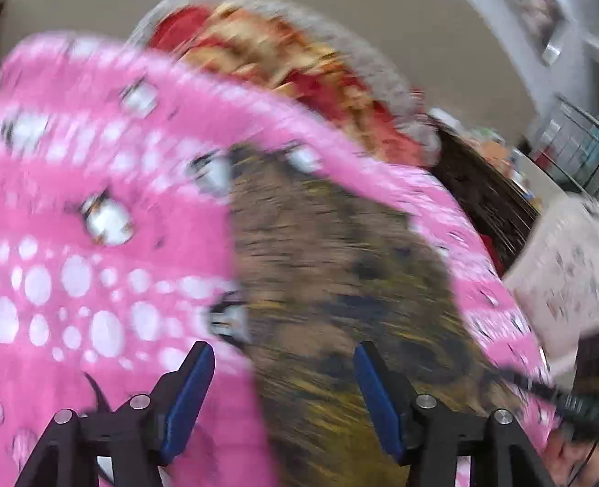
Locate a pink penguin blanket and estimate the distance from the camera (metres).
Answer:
[57, 250], 0.115 metres

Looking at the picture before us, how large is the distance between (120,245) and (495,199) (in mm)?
1362

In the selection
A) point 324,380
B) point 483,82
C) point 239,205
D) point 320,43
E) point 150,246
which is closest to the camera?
point 324,380

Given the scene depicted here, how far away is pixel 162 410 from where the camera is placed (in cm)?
6.3

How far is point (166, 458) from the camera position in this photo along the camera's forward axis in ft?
0.169

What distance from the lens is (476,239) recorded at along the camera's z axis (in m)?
0.560

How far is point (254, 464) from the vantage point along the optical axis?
0.336ft

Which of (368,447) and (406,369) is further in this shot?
(406,369)

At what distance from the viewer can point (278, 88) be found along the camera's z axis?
44.0cm

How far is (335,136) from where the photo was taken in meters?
0.473

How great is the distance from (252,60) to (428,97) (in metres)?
1.149

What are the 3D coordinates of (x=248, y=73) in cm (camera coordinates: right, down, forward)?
(-8.6, -30.8, 43.7)

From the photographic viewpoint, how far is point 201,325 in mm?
145

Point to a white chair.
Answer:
[579, 278]

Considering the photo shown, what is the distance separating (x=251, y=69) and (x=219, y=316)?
478mm

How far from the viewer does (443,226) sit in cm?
50.4

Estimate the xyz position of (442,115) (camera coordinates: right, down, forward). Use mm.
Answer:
(803, -733, 1323)

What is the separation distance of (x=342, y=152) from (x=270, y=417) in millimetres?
370

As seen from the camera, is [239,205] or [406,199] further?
[406,199]
